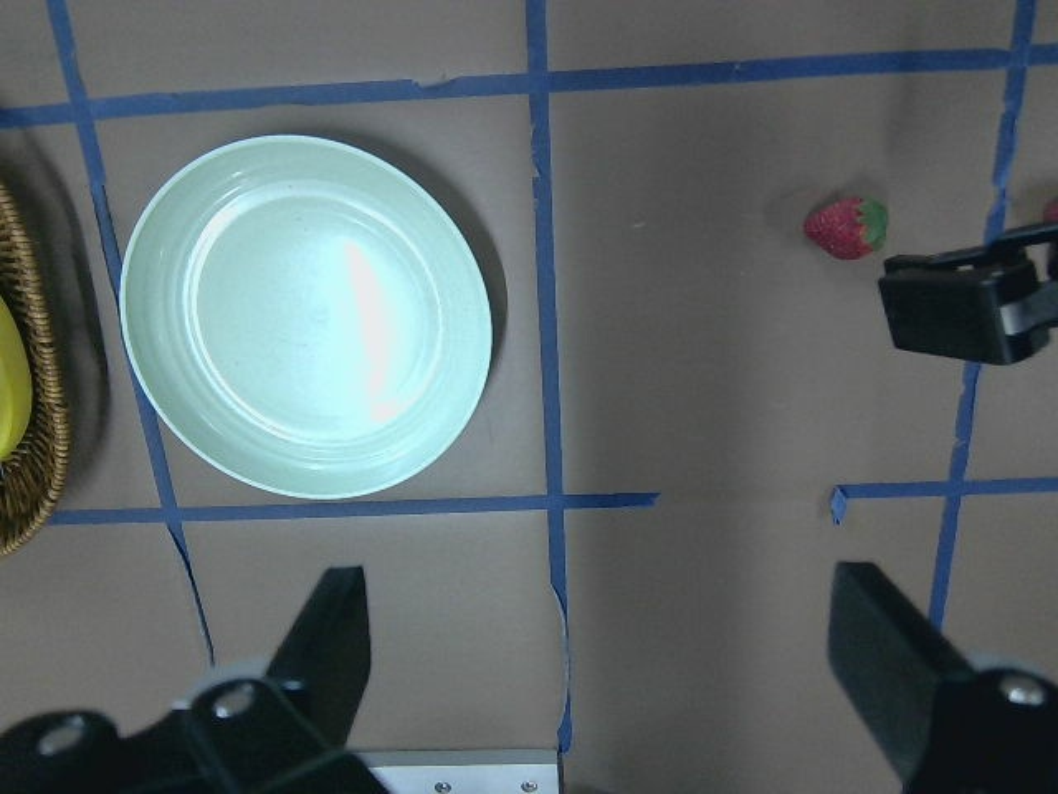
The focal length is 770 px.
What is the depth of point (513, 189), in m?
0.41
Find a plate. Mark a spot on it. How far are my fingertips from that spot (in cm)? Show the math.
Where the fingertips would meet: at (597, 581), depth ≈ 15.9 cm
Plate: at (306, 323), depth ≈ 43.0 cm
Forward = object depth − fingertip depth = 43.0 − 15.9 = 27.1 cm
Right of the fingertips ≈ -14.2 cm
Down from the fingertips ≈ -7.8 cm
Distance = √(forward² + right² + down²) = √(27.1² + (-14.2)² + (-7.8)²) = 31.6 cm
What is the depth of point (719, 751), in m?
0.54
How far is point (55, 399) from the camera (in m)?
0.41
